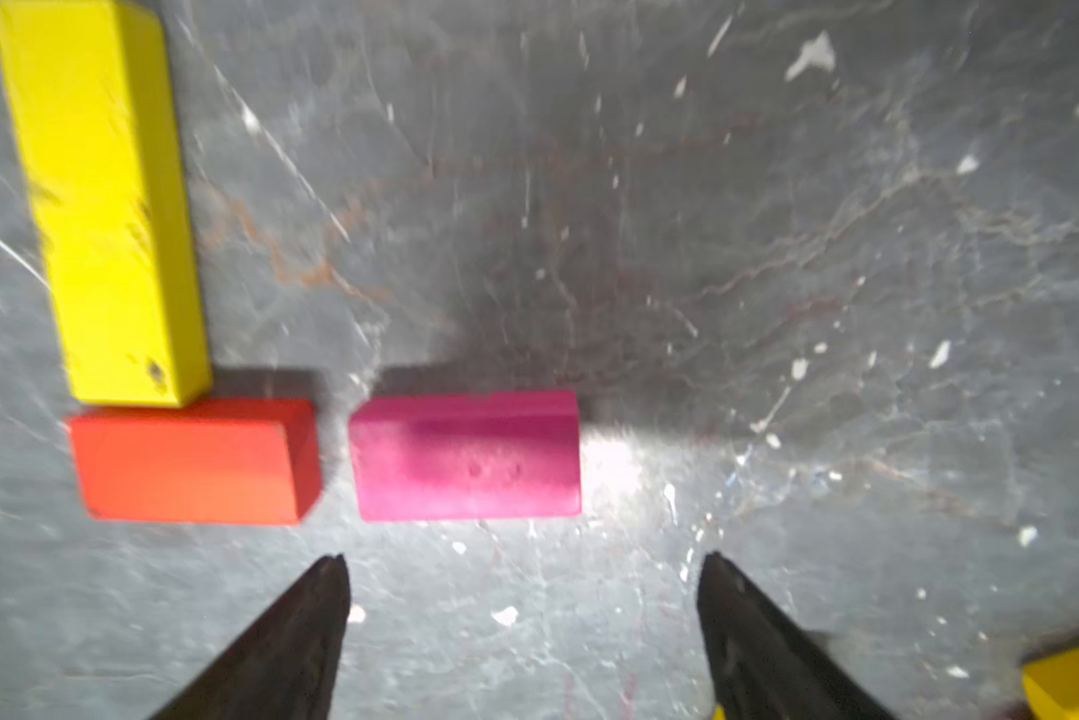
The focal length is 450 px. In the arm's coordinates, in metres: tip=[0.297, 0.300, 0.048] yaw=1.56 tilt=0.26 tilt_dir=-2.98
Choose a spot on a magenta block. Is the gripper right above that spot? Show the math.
Magenta block: pixel (454, 458)
Where the gripper would land: (540, 515)
Error right in the image ≈ -0.022 m
Error up in the image ≈ 0.015 m
Image right, in the arm's axes = (cos(yaw), sin(yaw)) = (cos(1.56), sin(1.56)) = (0.011, 1.000)
Image up, in the arm's axes = (-sin(yaw), cos(yaw)) = (-1.000, 0.011)
Move = error right × image right + error up × image up = -0.022 × (0.011, 1.000) + 0.015 × (-1.000, 0.011) = (-0.015, -0.022) m
Goal = tip + move = (0.297, 0.300) + (-0.015, -0.022) = (0.282, 0.278) m
Length of the move = √((-0.015)² + (-0.022)²) = 0.027 m
Lined up (within 0.02 m)? 0.027 ≥ 0.02, so no
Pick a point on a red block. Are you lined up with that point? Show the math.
Red block: pixel (219, 461)
Where the gripper would land: (540, 515)
Error right in the image ≈ -0.082 m
Error up in the image ≈ 0.012 m
Image right, in the arm's axes = (cos(yaw), sin(yaw)) = (cos(1.56), sin(1.56)) = (0.011, 1.000)
Image up, in the arm's axes = (-sin(yaw), cos(yaw)) = (-1.000, 0.011)
Move = error right × image right + error up × image up = -0.082 × (0.011, 1.000) + 0.012 × (-1.000, 0.011) = (-0.013, -0.082) m
Goal = tip + move = (0.297, 0.300) + (-0.013, -0.082) = (0.284, 0.218) m
Length of the move = √((-0.013)² + (-0.082)²) = 0.083 m
Lined up (within 0.02 m)? 0.083 ≥ 0.02, so no
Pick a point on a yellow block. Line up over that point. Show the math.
Yellow block: pixel (77, 43)
Where the gripper would land: (540, 515)
Error right in the image ≈ -0.098 m
Error up in the image ≈ 0.103 m
Image right, in the arm's axes = (cos(yaw), sin(yaw)) = (cos(1.56), sin(1.56)) = (0.011, 1.000)
Image up, in the arm's axes = (-sin(yaw), cos(yaw)) = (-1.000, 0.011)
Move = error right × image right + error up × image up = -0.098 × (0.011, 1.000) + 0.103 × (-1.000, 0.011) = (-0.104, -0.097) m
Goal = tip + move = (0.297, 0.300) + (-0.104, -0.097) = (0.193, 0.203) m
Length of the move = √((-0.104)² + (-0.097)²) = 0.142 m
Already lined up (within 0.02 m)? 0.142 ≥ 0.02, so no
